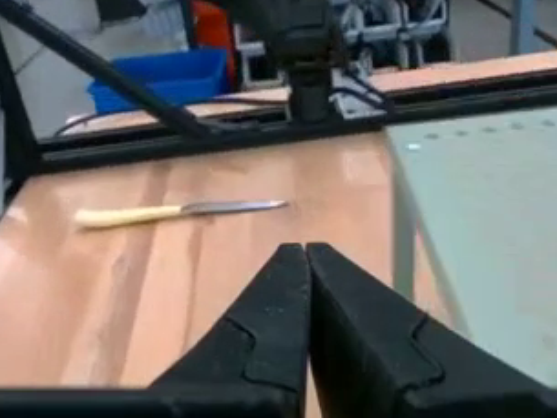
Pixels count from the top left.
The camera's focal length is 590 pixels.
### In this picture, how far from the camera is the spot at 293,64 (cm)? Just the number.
67.8

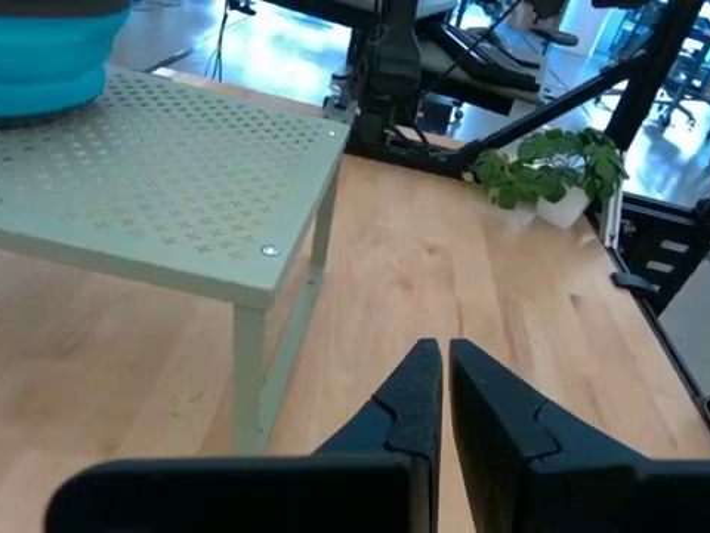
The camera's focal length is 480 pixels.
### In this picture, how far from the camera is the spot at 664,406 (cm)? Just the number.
41.9

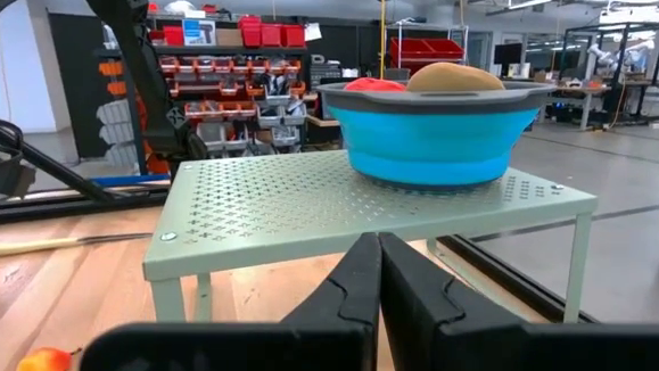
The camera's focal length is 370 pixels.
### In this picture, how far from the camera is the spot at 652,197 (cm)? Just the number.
322.3

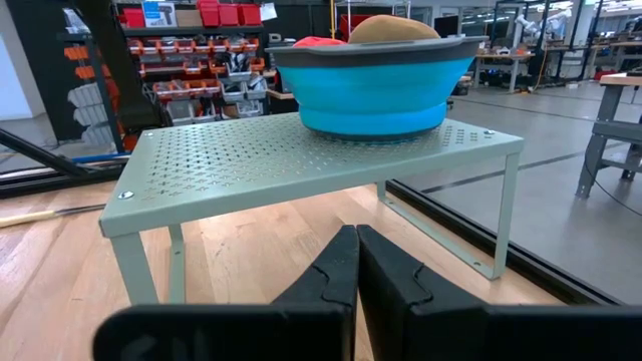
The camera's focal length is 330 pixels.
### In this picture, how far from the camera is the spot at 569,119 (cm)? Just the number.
446.9

